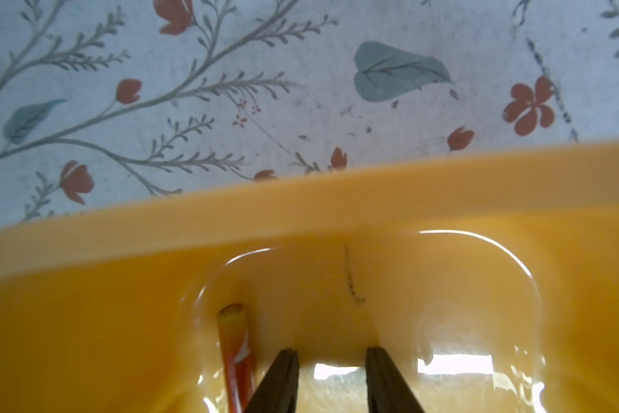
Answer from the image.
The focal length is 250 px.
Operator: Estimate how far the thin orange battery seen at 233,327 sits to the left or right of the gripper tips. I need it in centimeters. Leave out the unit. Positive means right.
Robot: -4.0
